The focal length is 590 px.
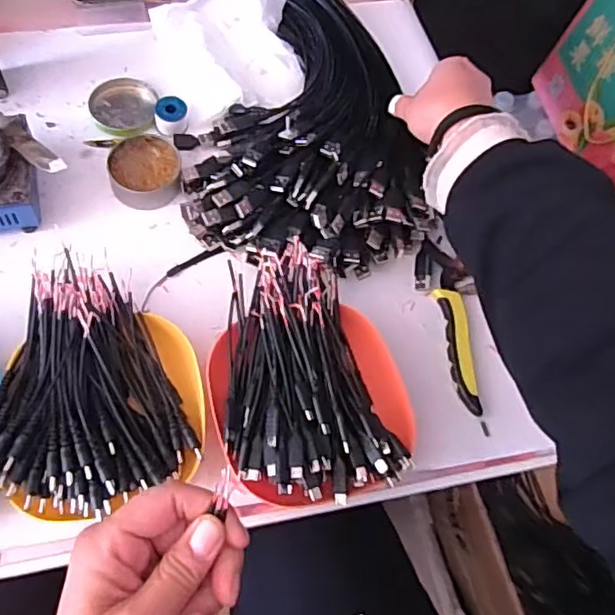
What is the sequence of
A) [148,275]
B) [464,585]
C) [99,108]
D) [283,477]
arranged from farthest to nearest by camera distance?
1. [464,585]
2. [99,108]
3. [148,275]
4. [283,477]

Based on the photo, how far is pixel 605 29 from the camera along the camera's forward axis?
2.804 feet

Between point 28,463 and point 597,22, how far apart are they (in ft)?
3.030

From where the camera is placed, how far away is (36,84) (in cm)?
53.5

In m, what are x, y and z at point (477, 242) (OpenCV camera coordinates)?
(0.106, -0.043, 0.392)

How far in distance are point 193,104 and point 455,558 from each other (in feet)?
1.811

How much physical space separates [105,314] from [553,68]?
2.819 feet

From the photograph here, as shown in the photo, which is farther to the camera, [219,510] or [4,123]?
[4,123]

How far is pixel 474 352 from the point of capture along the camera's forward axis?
1.594 ft

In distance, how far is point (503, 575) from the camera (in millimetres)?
607

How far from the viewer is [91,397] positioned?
1.271 ft

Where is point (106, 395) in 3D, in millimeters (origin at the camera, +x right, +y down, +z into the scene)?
(-139, 60, 394)

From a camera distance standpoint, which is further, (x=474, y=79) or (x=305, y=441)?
(x=474, y=79)

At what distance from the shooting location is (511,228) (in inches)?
14.77

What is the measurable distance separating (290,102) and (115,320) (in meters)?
0.280

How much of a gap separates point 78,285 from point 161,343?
0.075 metres

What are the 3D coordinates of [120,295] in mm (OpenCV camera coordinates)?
(-140, -9, 421)

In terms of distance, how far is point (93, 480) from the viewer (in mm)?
363

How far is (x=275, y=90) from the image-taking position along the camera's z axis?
55.9cm

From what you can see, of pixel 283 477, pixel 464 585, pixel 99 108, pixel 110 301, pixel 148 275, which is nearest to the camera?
pixel 283 477

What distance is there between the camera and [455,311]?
49.6cm

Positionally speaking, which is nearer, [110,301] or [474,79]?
[110,301]

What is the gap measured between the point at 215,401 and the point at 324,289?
0.119m
